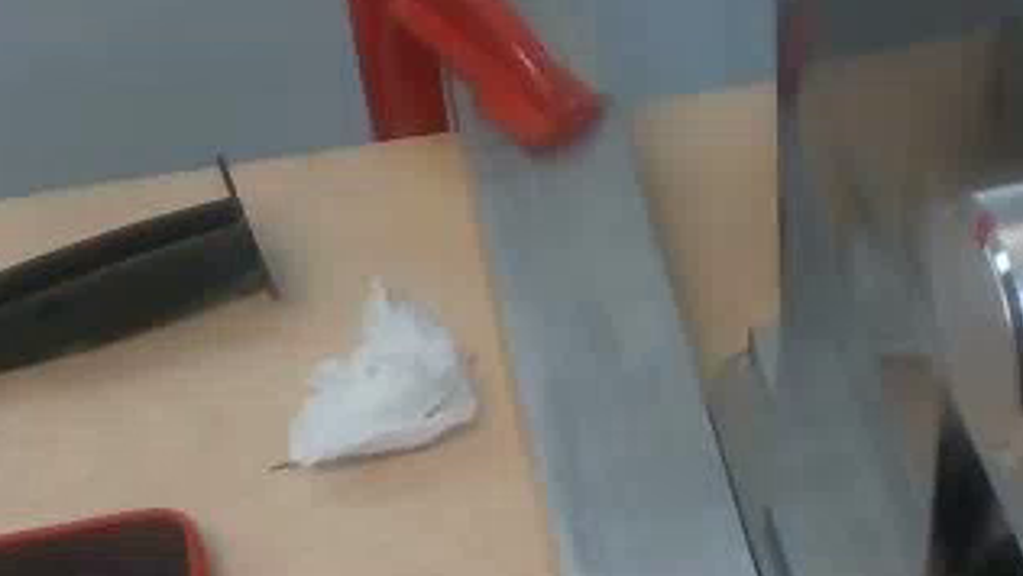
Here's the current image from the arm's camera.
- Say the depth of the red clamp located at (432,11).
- 64.6cm
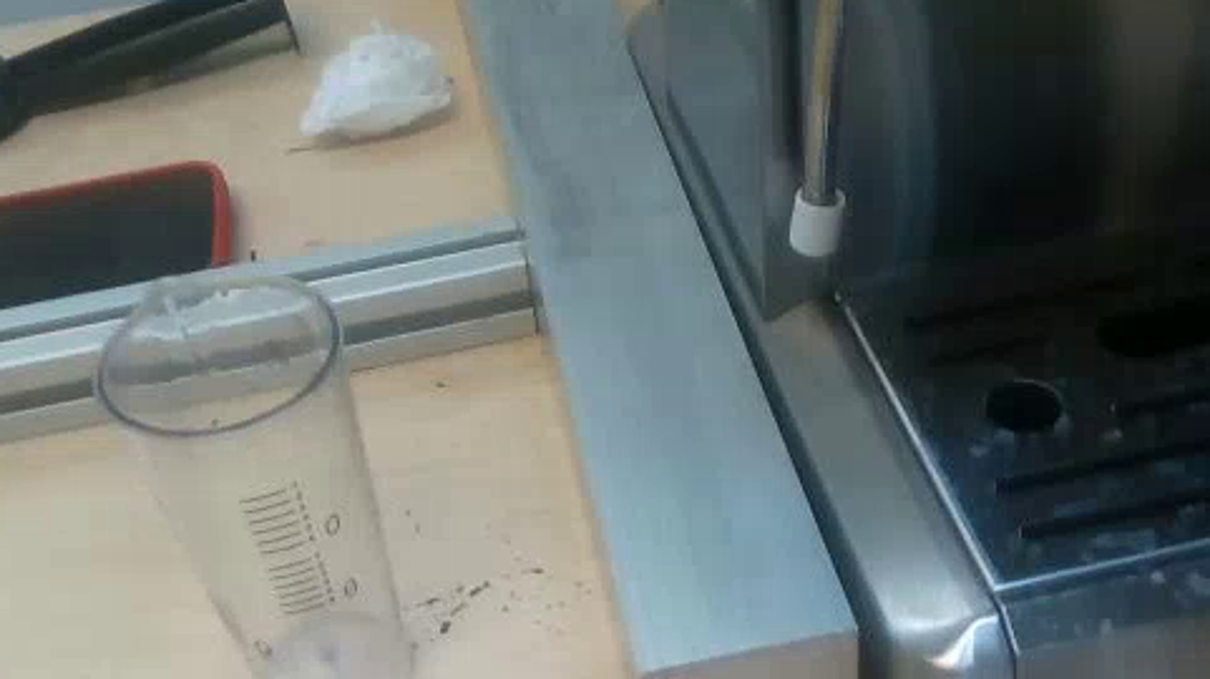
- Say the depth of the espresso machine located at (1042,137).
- 39.5cm
